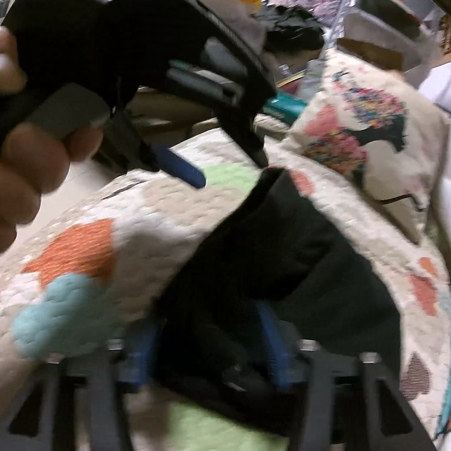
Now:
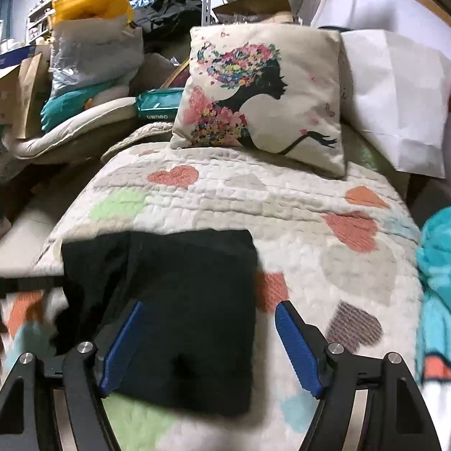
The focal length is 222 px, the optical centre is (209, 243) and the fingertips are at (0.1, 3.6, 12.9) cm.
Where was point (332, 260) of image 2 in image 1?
[410, 314]
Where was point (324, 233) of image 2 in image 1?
[407, 288]
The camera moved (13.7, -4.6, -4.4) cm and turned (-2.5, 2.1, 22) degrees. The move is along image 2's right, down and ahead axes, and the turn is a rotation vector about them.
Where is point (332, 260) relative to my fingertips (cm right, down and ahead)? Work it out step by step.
In image 1: (410, 314)
Lens distortion: too large to triangulate
Estimated depth ≈ 26.6 cm
Right of the camera ≈ 16.6 cm
Down from the camera ≈ 2.3 cm
From the fingertips = (right, down, depth) - fingertips = (16.6, 2.3, 26.6) - (0.1, 3.6, 12.9) = (16.5, -1.3, 13.7) cm
Would closing now pinch that exact spot? no
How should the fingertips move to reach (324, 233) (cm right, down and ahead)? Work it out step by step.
In image 1: (407, 288)
Lens distortion: too large to triangulate
Estimated depth ≈ 29.5 cm
Right of the camera ≈ 16.9 cm
Down from the camera ≈ -1.6 cm
From the fingertips = (right, down, depth) - fingertips = (16.9, -1.6, 29.5) - (0.1, 3.6, 12.9) = (16.8, -5.2, 16.6) cm
Would closing now pinch that exact spot? no
